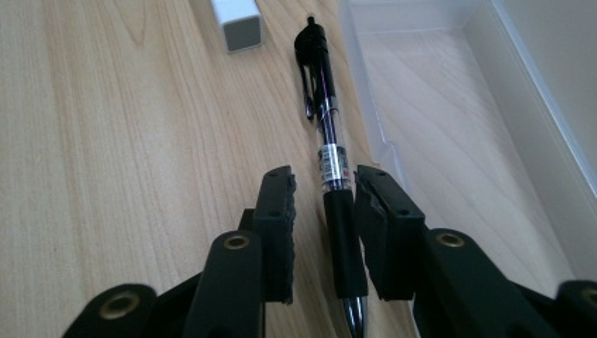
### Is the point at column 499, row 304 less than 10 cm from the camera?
Yep.

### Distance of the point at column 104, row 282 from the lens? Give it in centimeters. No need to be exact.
11

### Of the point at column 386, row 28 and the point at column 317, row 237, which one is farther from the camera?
point at column 386, row 28

